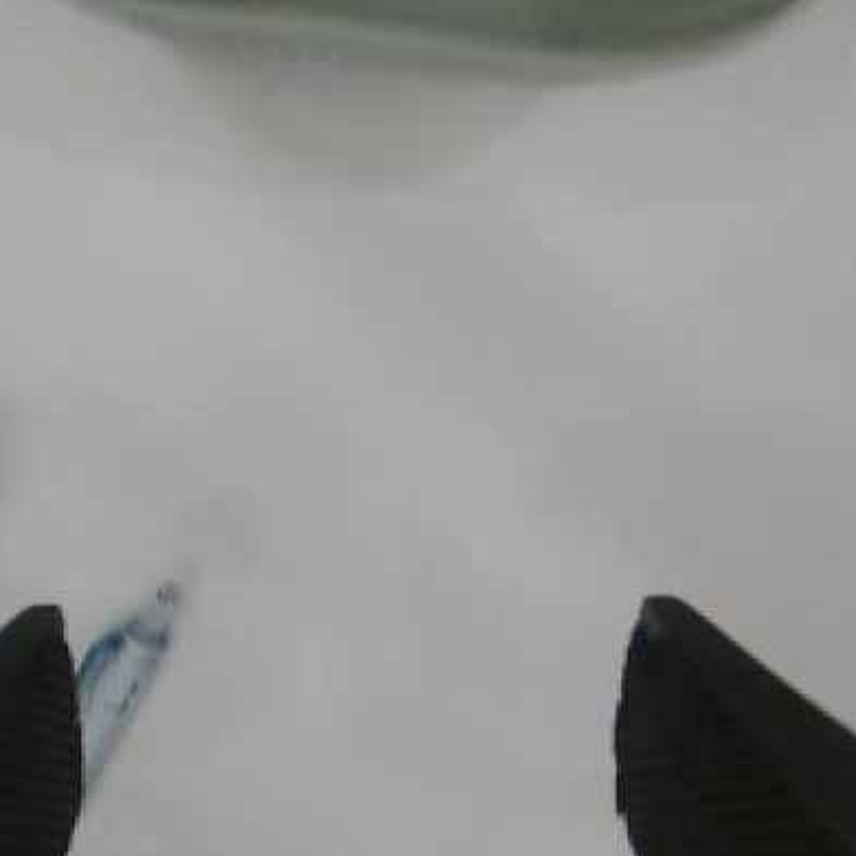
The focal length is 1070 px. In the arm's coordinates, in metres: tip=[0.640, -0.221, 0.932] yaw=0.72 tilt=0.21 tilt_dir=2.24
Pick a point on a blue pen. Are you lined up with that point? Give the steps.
Blue pen: at (121, 661)
Where the gripper would land: (326, 388)
Gap right in the image ≈ -0.050 m
Gap up in the image ≈ -0.064 m
Image right, in the arm's axes = (cos(yaw), sin(yaw)) = (cos(0.72), sin(0.72)) = (0.752, 0.659)
Image up, in the arm's axes = (-sin(yaw), cos(yaw)) = (-0.659, 0.752)
Move = gap right × image right + gap up × image up = -0.050 × (0.752, 0.659) + (-0.064) × (-0.659, 0.752) = (0.005, -0.081) m
Goal = tip + move = (0.640, -0.221) + (0.005, -0.081) = (0.645, -0.302) m
Length of the move = √(0.005² + (-0.081)²) = 0.081 m
Lined up (within 0.02 m)? 0.081 ≥ 0.02, so no
